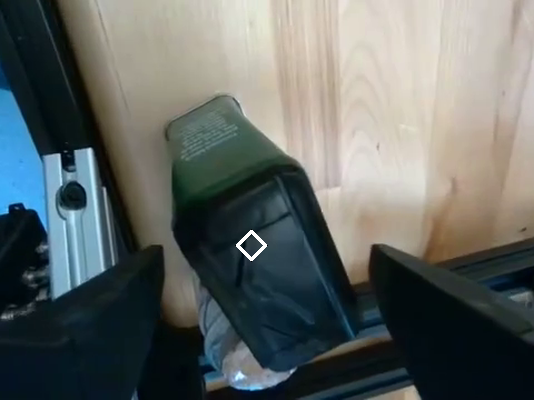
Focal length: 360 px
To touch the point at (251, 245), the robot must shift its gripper 8 mm left, 20 mm up and 26 mm back.
